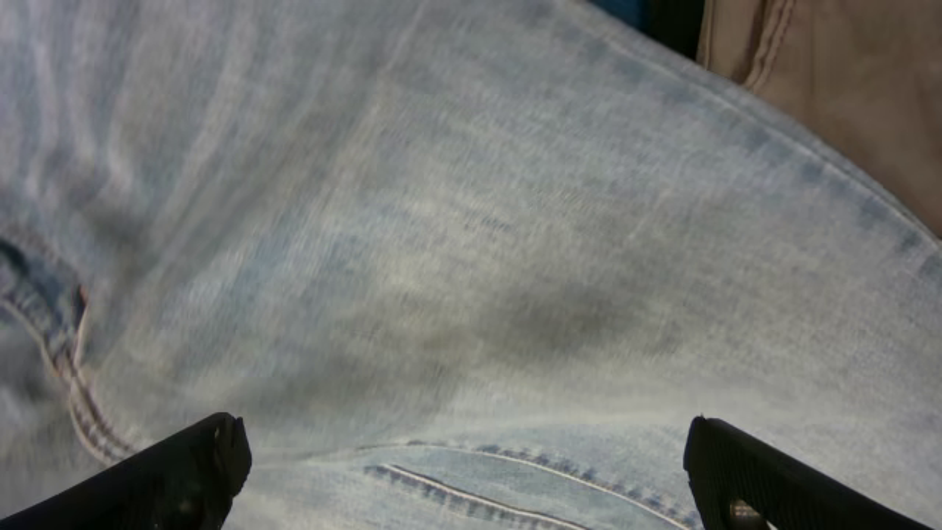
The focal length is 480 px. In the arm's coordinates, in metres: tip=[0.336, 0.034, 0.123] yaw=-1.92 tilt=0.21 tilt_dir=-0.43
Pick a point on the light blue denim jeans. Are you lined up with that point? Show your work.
Light blue denim jeans: at (443, 236)
Where the gripper would land: (463, 285)
Gap right in the image ≈ -0.009 m
Gap up in the image ≈ 0.021 m
Image right, in the arm's axes = (cos(yaw), sin(yaw)) = (cos(-1.92), sin(-1.92)) = (-0.342, -0.940)
Image up, in the arm's axes = (-sin(yaw), cos(yaw)) = (0.940, -0.342)
Move = gap right × image right + gap up × image up = -0.009 × (-0.342, -0.940) + 0.021 × (0.940, -0.342) = (0.023, 0.001) m
Target = tip + move = (0.336, 0.034) + (0.023, 0.001) = (0.359, 0.035) m
Distance to move = √(0.023² + 0.001²) = 0.023 m
Lined up (within 0.02 m)? 0.023 ≥ 0.02, so no
